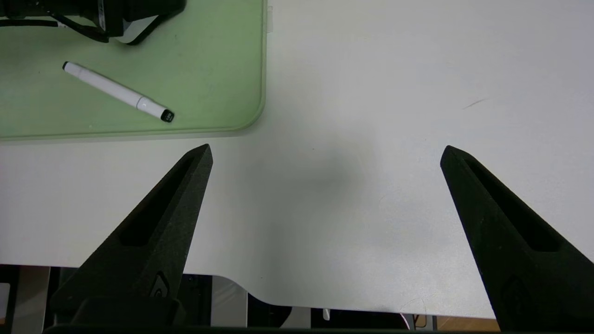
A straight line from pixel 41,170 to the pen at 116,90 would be 5 inches long.
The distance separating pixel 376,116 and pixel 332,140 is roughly 2 inches.
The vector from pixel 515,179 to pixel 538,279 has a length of 10 inches.
